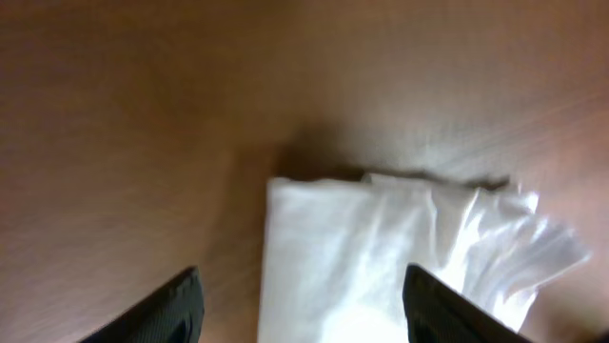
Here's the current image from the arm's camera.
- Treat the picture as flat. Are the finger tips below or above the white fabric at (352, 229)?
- below
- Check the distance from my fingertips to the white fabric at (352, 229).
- approx 12.3 centimeters
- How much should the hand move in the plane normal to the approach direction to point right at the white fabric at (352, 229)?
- 3.3 centimeters to the right; 5.7 centimeters down
